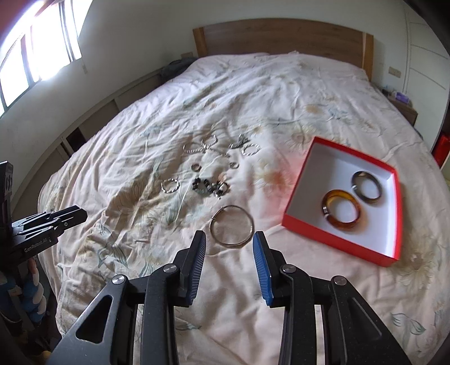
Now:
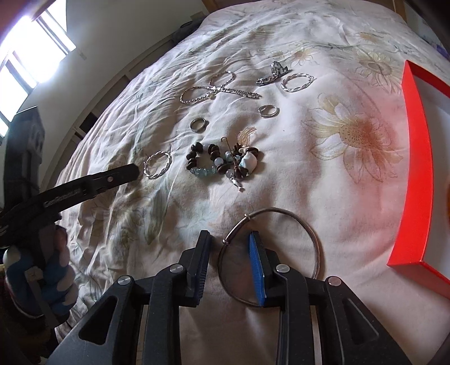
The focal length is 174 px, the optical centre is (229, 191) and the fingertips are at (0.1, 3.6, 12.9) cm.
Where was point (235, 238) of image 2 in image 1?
[217, 217]
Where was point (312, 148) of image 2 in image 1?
[251, 183]
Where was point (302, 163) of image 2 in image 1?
[246, 190]
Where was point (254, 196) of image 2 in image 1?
[225, 201]
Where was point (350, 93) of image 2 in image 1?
[275, 158]
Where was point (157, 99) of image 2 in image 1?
[167, 144]
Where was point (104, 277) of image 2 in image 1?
[130, 247]
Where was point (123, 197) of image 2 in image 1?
[147, 201]
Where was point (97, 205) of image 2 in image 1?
[122, 204]
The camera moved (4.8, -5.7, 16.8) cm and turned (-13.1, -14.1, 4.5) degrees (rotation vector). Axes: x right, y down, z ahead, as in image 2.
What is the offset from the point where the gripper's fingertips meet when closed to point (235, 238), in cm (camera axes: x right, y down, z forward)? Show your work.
Same point in image 1: (217, 217)
Lens distortion: small
Without the rotation = (217, 217) rotated by (13.1, 14.1, -4.5) degrees = (261, 176)
Disparity in y = 176 − 238 = -62 px
Pixels from centre = 176 − 191 = -15 px
Depth = (focal length × move down − pixels from centre × move ahead) ÷ disparity = (174 × (-5.7) − (-15) × 16.8) ÷ (-62) = (-991.8 − (-252)) ÷ (-62) = -739.8 ÷ (-62) = 11.9 cm
Right of the camera = (x − centre x) × depth ÷ focal length = (235 − 229) × 11.9 ÷ 174 = 0.4 cm
Down from the camera = (y − centre y) × depth ÷ focal length = (238 − 191) × 11.9 ÷ 174 = 3.2 cm
From the fingertips = (right, down, depth) − fingertips = (0.4, 3.2, 11.9) − (0.1, 3.6, 12.9) = (0.3, -0.4, -1.0) cm
Between the fingers? yes
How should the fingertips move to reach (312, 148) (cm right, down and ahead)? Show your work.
Same point in image 1: (251, 183)
Lens distortion: too large to triangulate
Depth by eye ≈ 11.8 cm
Right of the camera ≈ 6.3 cm
Down from the camera ≈ -3.3 cm
From the fingertips = (right, down, depth) − fingertips = (6.3, -3.3, 11.8) − (0.1, 3.6, 12.9) = (6.2, -6.9, -1.1) cm
Between the fingers? no
